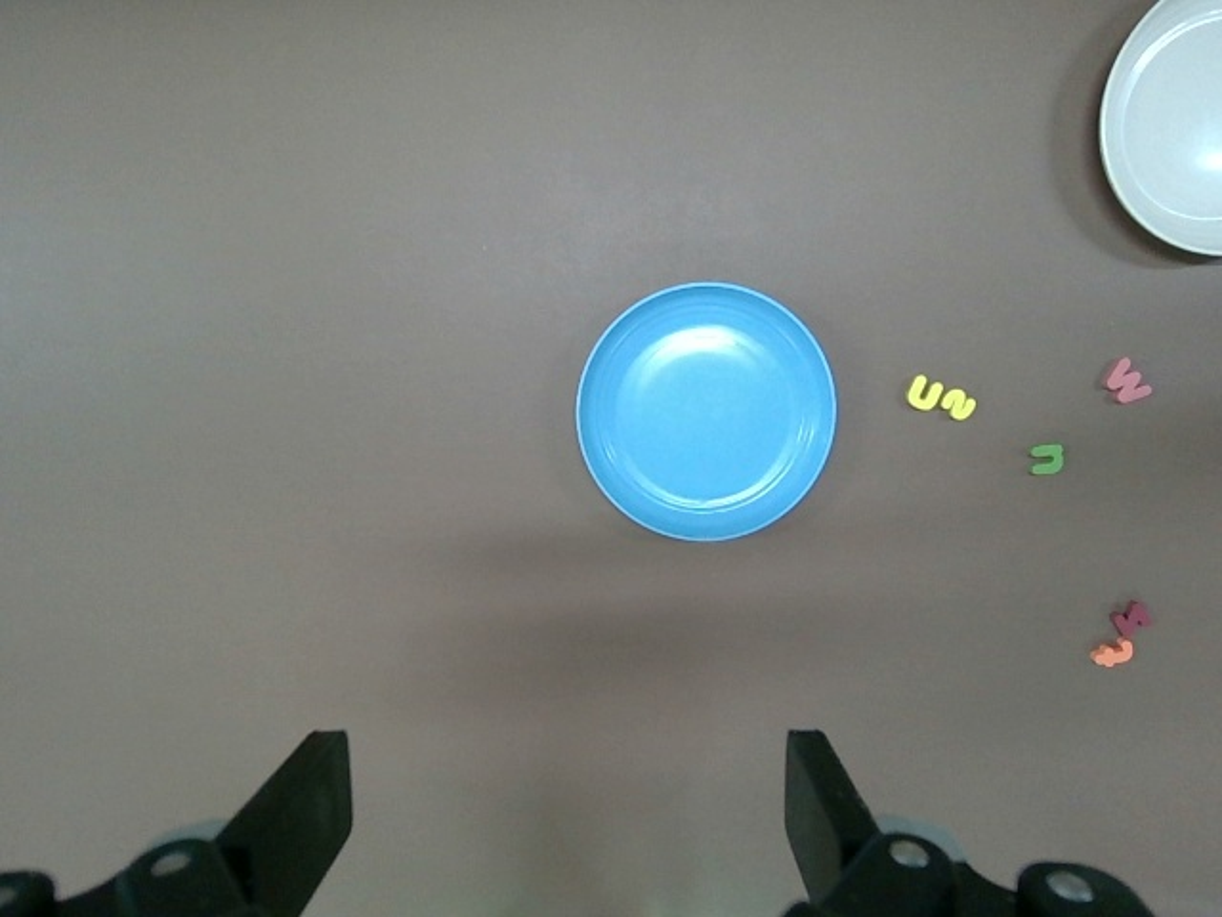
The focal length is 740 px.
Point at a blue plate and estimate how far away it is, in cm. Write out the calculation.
Position in the image: (707, 392)
Opposite edges: (577, 411), (835, 411)
Apparent span = 835 − 577 = 258 px
Real span ≈ 19.5 cm
Depth = focal length × real span ÷ apparent span = 740 × 19.5 ÷ 258 = 55.9 cm
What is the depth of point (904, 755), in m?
0.623
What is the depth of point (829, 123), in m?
0.548
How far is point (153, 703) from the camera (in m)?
0.645
